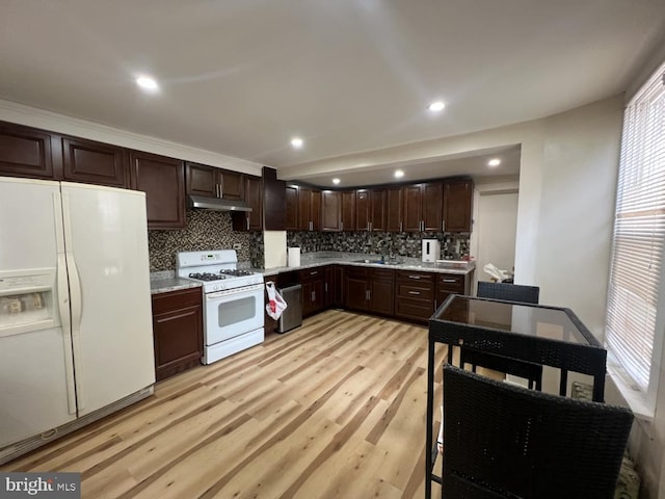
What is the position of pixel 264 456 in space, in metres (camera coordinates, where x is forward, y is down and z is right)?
(1.68, 1.31, -0.43)

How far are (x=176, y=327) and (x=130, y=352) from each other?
48 centimetres

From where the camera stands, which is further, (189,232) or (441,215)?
(441,215)

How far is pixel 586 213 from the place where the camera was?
195cm

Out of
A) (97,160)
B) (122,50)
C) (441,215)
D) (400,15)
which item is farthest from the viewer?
(441,215)

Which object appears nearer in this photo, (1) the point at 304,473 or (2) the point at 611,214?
(1) the point at 304,473

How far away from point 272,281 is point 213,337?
39.9 inches

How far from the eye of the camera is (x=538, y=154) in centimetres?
218

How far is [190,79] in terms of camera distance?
1.62 metres

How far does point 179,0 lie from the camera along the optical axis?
1.04 metres

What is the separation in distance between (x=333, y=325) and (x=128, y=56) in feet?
11.6

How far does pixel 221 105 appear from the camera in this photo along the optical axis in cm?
197

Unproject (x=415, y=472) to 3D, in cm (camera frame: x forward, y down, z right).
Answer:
(158, 132, 49)

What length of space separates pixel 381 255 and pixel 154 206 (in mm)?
3711

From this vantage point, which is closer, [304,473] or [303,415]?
[304,473]

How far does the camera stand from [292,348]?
3.21 meters

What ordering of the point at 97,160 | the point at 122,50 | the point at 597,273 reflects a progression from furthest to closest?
the point at 97,160
the point at 597,273
the point at 122,50

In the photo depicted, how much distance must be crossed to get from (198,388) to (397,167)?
10.4 feet

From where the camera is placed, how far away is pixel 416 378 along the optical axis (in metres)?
2.56

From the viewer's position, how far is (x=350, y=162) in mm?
3320

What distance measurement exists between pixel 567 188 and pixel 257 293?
3.16 metres

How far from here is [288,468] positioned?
1.60 meters

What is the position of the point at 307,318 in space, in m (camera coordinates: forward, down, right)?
(4.30, 1.12, -0.41)
